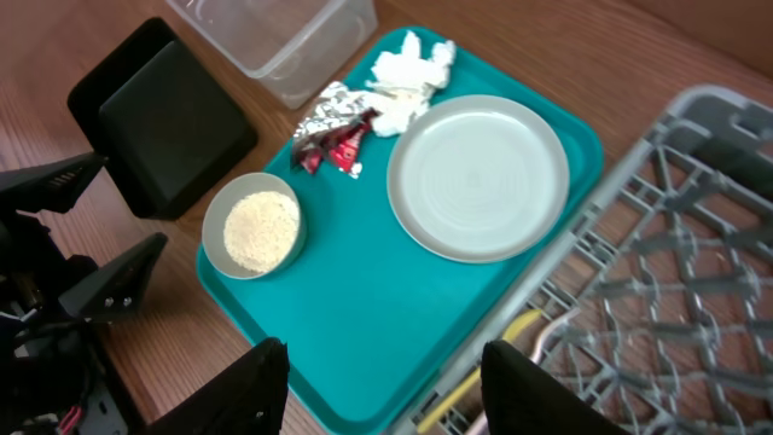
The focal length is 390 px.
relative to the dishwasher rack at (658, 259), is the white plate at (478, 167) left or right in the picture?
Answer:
left
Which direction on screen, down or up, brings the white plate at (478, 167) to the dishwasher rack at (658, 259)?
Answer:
down
